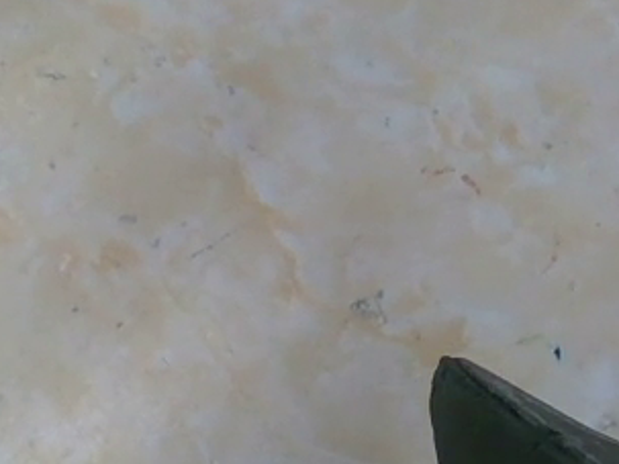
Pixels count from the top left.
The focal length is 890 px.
Judging by eye, point column 399, row 411 is 29.2 centimeters from the camera.
The scene depth at point column 603, row 121 is 31.2 centimeters.
Relative to the camera, point column 9, row 432 sits at a depth of 28.9 centimeters.
The range from the camera to point column 575, row 9 is 32.1 centimeters.
In this image, the depth of point column 593, row 274 is roughly 30.2 centimeters.
The depth of point column 454, row 95 is 31.4 centimeters.
Point column 575, row 9 lies at a distance from point column 603, row 121 of about 4.1 centimeters.
In this image, the depth of point column 477, row 21 is roughly 31.9 centimeters.
